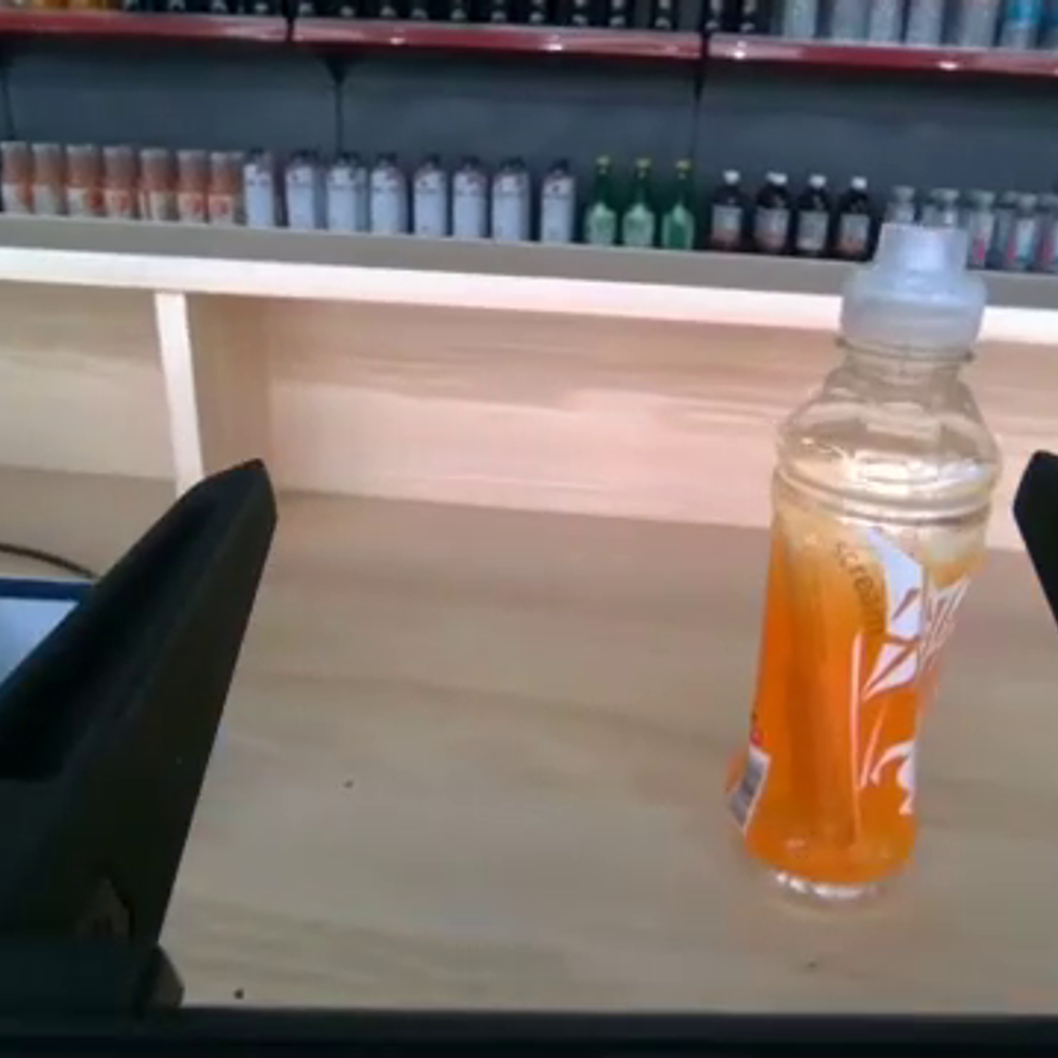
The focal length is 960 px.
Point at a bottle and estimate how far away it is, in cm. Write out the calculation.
Pixel: (889, 459)
Edge pixels: (822, 898), (922, 227)
Size in the image = sqrt((922 - 822)^2 + (898 - 227)^2) = 678 px
Real size: about 21.4 cm
Depth = focal length * real size / size in the image = 960 * 21.4 / 678 = 30.3 cm
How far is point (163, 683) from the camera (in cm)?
8.8
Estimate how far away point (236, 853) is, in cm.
31.4
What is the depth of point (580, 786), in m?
0.35
